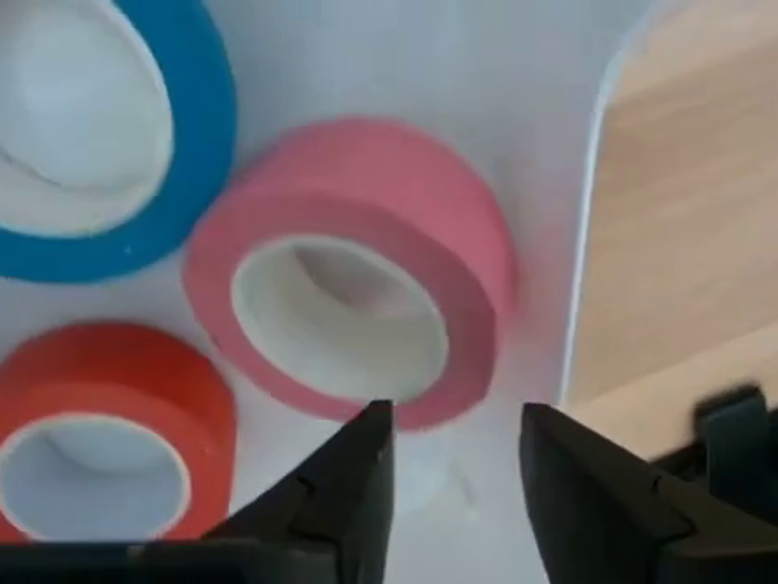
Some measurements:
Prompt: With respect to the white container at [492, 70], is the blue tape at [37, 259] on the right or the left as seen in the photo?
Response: left

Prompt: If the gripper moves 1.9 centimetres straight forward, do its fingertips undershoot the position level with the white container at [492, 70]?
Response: yes

